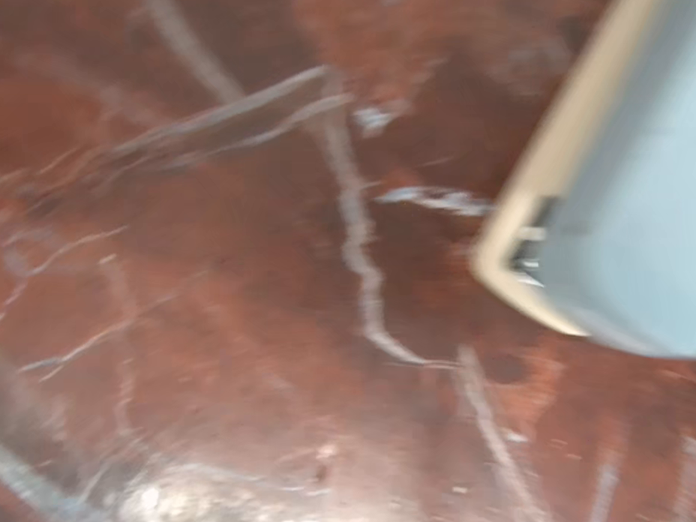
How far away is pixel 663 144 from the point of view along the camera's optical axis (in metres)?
0.077

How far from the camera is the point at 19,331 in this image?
0.153 m

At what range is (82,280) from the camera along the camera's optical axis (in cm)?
15.1

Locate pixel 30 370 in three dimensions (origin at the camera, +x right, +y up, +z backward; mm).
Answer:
(-78, -27, -154)

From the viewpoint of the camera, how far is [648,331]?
78 mm

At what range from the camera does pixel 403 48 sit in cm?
13.9

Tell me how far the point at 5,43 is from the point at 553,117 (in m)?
0.135

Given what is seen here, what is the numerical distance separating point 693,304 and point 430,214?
7.8cm

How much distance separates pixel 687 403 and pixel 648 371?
0.061 ft

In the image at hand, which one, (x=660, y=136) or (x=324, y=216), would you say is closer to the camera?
(x=660, y=136)

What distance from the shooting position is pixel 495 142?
0.139 meters

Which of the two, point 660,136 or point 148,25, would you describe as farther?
point 148,25

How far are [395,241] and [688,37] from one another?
0.086 metres

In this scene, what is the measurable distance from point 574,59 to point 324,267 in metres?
0.090

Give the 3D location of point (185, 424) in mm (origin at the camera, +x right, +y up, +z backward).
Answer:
(-42, -42, -153)

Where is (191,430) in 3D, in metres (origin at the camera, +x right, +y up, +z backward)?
(-0.041, -0.044, -0.153)

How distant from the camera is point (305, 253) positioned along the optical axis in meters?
0.146

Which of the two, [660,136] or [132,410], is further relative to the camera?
[132,410]

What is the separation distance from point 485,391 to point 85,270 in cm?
11.1

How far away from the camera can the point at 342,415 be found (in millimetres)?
150

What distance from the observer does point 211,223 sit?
14.7cm
